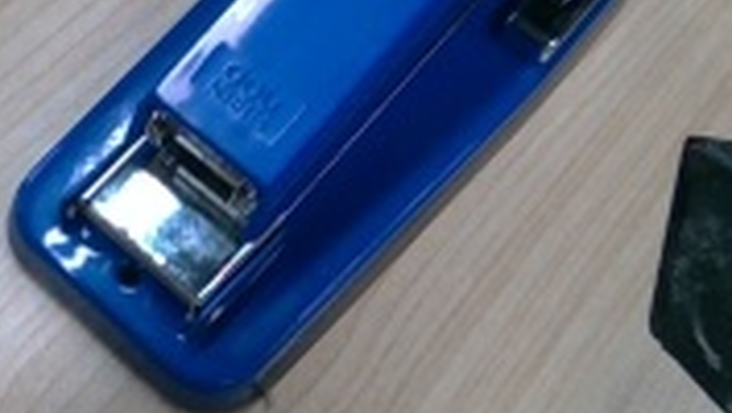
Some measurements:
more distant: the point at (349, 121) or the point at (101, 51): point at (101, 51)
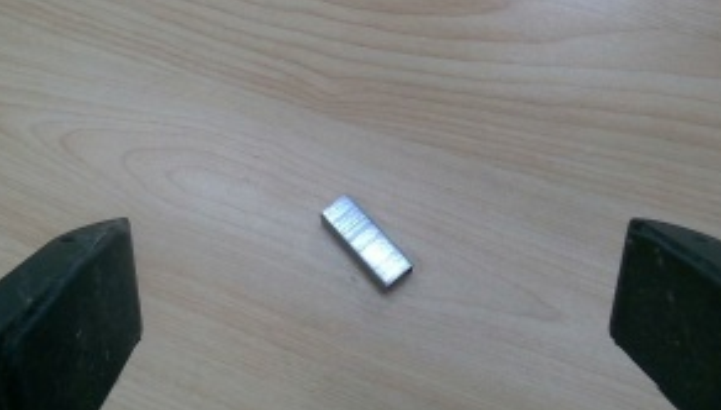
more distant: the point at (458, 319) or the point at (324, 20): point at (324, 20)
